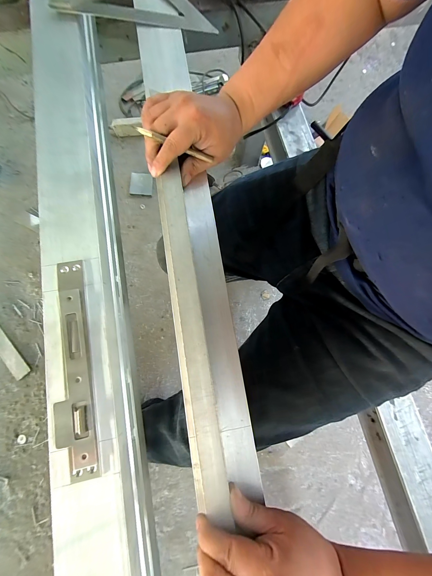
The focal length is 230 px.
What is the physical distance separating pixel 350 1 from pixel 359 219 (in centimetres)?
23.0

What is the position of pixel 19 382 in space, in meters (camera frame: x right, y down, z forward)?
(-0.634, 0.306, 0.756)

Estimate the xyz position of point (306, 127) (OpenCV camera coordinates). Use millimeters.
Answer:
(220, -389, 571)

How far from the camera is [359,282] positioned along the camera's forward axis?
0.953ft

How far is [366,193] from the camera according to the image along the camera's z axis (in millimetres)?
228

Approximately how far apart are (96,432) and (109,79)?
1283 mm

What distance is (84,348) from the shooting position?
268mm

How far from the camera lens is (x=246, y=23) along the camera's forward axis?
57.9 centimetres

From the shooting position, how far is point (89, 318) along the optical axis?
0.28 meters

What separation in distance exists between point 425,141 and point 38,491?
1.12m

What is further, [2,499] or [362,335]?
[2,499]

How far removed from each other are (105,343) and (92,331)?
0.02m

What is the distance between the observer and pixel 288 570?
18.1 centimetres

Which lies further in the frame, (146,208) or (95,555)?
(146,208)

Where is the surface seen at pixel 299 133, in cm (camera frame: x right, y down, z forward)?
(20.1, -37.4, 57.0)

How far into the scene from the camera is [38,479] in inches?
27.54

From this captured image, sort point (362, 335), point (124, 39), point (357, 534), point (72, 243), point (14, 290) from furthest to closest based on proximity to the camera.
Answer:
point (14, 290) > point (357, 534) > point (124, 39) > point (362, 335) > point (72, 243)

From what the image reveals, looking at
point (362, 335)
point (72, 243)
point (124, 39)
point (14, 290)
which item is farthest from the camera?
point (14, 290)

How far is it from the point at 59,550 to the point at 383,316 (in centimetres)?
43.7

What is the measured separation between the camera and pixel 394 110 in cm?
21.2

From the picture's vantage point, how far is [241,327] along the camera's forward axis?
31.48 inches

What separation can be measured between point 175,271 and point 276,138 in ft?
1.82

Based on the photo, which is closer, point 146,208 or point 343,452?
point 343,452
